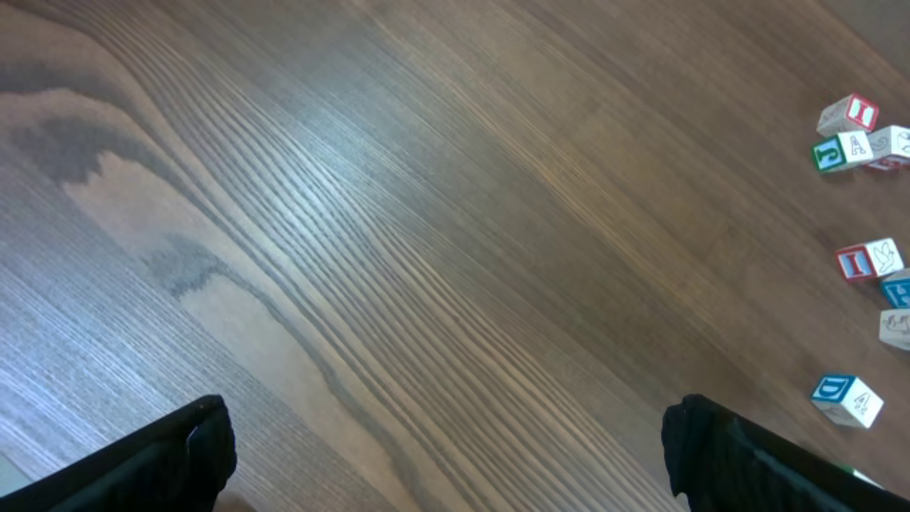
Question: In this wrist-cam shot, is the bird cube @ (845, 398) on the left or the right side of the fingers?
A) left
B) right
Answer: B) right

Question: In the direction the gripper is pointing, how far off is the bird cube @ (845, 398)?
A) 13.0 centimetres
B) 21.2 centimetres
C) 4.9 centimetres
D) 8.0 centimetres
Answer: B) 21.2 centimetres

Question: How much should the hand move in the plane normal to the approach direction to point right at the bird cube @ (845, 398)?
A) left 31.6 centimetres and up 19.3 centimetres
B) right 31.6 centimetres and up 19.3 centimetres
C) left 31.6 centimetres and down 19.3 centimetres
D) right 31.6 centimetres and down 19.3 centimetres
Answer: D) right 31.6 centimetres and down 19.3 centimetres

